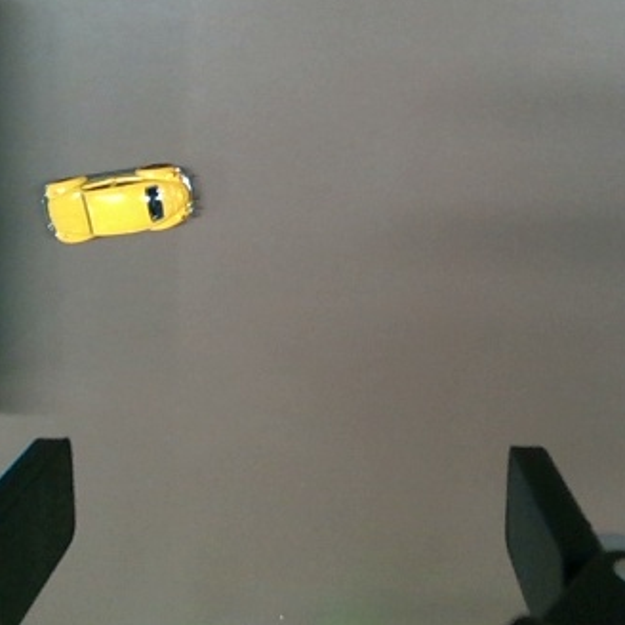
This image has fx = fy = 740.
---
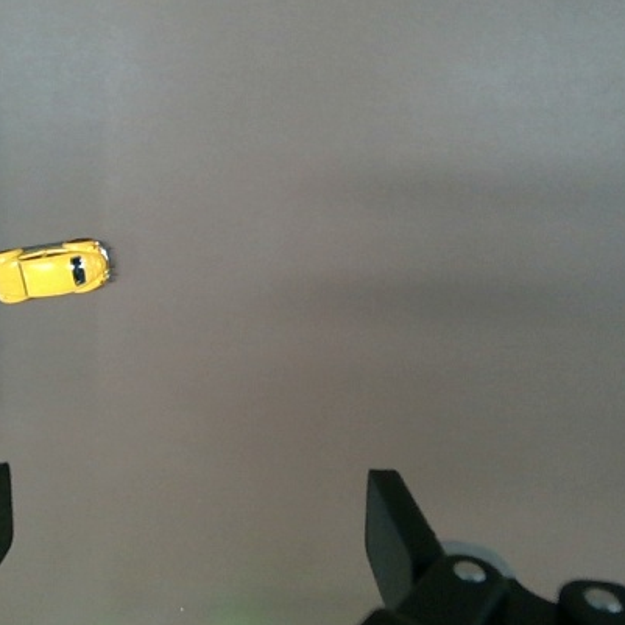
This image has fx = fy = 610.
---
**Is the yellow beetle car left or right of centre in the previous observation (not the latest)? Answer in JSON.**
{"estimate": "left"}

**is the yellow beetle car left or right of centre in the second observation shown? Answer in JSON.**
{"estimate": "left"}

